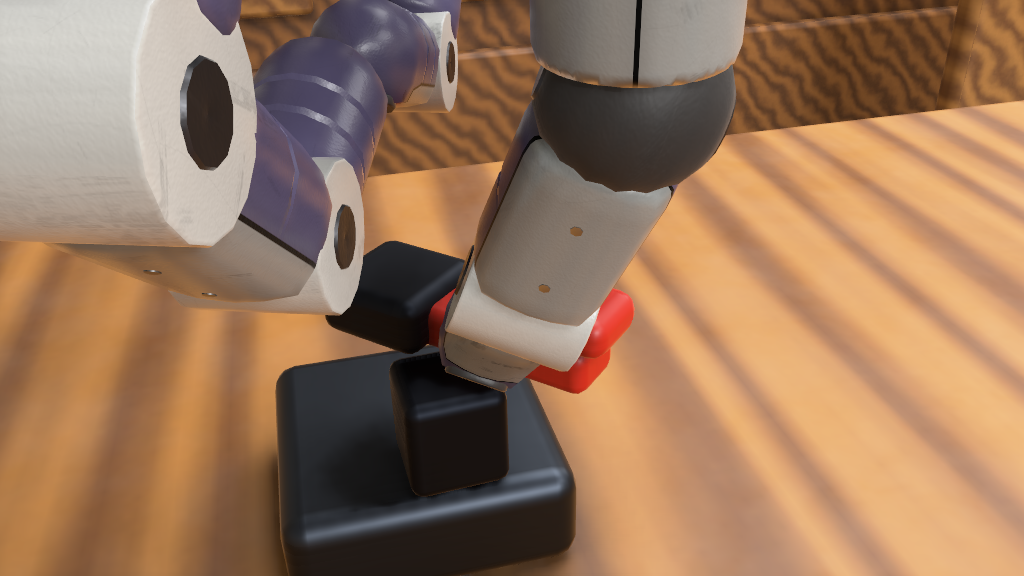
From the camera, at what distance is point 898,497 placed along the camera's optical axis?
1.002ft

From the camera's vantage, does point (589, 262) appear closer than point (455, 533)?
Yes

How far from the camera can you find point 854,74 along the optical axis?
5.496 feet

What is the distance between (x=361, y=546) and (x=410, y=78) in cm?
13.7

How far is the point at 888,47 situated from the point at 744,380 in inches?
59.67

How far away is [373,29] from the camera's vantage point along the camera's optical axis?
0.621ft

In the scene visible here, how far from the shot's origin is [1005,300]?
41.5cm

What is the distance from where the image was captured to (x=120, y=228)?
0.286 feet

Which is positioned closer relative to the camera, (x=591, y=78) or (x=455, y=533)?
(x=591, y=78)

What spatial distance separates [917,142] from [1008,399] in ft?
0.944

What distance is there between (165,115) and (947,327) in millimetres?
388

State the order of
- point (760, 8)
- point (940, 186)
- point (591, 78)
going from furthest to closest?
point (760, 8), point (940, 186), point (591, 78)

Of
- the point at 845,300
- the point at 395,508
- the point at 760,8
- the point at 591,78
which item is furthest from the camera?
the point at 760,8

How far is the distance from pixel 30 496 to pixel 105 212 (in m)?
0.278

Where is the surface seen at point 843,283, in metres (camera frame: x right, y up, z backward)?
(0.161, 0.002, -0.432)

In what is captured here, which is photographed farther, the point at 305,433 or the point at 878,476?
the point at 878,476

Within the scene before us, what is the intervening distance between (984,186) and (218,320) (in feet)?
1.438

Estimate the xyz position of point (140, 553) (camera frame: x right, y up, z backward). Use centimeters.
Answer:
(-12.2, -8.7, -29.1)

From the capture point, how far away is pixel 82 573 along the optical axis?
11.20 inches

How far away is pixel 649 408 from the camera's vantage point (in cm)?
35.1

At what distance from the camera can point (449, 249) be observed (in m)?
0.473

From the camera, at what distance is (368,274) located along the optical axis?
0.265 m

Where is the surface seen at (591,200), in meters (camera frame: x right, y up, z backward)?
(0.012, 0.014, -0.139)
